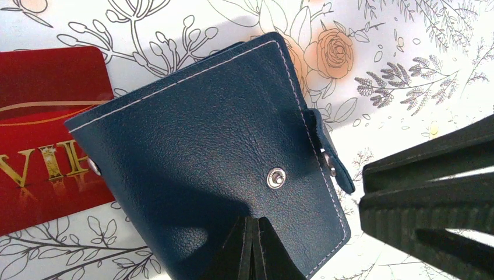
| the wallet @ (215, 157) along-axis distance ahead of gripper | 0.6 cm |
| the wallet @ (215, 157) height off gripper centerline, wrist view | Up: 2.8 cm |
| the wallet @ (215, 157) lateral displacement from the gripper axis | Left: 1.3 cm |
